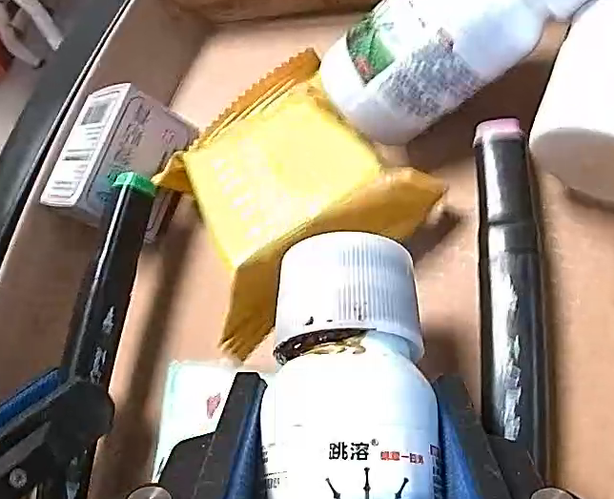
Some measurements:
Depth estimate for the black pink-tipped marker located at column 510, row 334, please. 11.4 centimeters
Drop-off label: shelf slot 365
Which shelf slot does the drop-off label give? The label gives shelf slot 365.
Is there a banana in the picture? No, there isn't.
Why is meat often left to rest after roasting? Resting helps the meat hold on to its juices when it is cut.
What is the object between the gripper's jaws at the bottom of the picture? A white bottle
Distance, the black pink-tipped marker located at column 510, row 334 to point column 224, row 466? 6.3 centimeters
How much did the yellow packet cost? I can't tell its price from the photo.
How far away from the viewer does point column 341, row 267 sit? 10.8 centimeters
